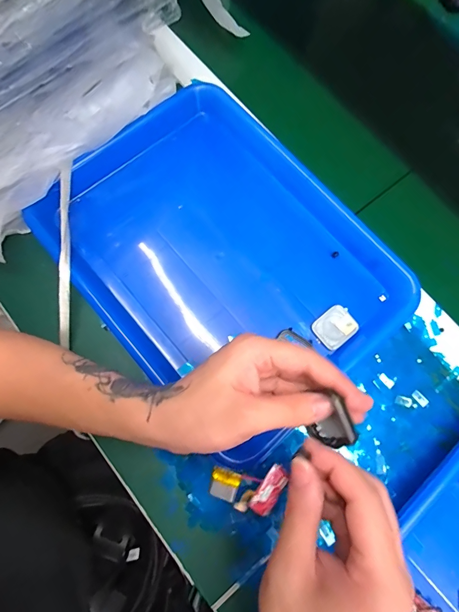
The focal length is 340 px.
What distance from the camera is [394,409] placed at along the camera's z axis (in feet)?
1.047

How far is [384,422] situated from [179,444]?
20.5 cm

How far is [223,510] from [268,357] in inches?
6.41

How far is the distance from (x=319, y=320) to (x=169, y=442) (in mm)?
185

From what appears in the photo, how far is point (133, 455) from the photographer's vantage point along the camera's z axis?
11.95 inches

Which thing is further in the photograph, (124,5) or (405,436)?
(405,436)

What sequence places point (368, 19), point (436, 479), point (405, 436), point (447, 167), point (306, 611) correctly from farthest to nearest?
point (368, 19) > point (447, 167) > point (405, 436) > point (436, 479) > point (306, 611)

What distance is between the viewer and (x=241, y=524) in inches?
11.37

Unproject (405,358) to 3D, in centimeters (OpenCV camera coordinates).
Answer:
(17.2, 5.1, 33.0)

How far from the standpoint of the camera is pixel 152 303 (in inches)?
13.12

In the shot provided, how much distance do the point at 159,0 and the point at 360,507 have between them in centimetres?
38.7

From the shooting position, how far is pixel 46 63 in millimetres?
249

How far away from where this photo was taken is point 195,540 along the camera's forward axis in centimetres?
28.8

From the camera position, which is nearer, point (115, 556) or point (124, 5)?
point (124, 5)

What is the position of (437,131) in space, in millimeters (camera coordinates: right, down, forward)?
(551, -462, 895)

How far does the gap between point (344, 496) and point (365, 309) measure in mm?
198

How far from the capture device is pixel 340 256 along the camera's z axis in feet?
1.151

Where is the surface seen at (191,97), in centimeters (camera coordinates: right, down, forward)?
(-4.1, -22.7, 36.6)

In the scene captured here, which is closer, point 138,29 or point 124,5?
point 124,5

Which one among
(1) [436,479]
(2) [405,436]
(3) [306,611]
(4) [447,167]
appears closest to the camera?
(3) [306,611]

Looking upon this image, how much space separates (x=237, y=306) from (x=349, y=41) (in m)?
1.204

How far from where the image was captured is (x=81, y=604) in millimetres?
298

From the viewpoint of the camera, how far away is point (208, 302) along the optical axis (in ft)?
1.119
